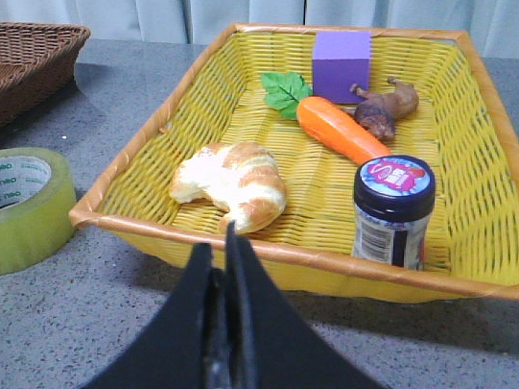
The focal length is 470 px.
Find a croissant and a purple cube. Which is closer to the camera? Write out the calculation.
Croissant: at (237, 175), depth ≈ 37.0 cm
Purple cube: at (342, 52), depth ≈ 51.1 cm
Comparison: 37.0 < 51.1
Closer to the camera: croissant
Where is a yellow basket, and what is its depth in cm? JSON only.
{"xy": [460, 132], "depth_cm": 43.1}
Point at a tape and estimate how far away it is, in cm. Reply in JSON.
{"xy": [12, 215], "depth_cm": 34.5}
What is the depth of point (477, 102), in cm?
42.5
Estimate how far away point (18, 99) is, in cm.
55.5
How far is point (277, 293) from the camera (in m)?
0.087
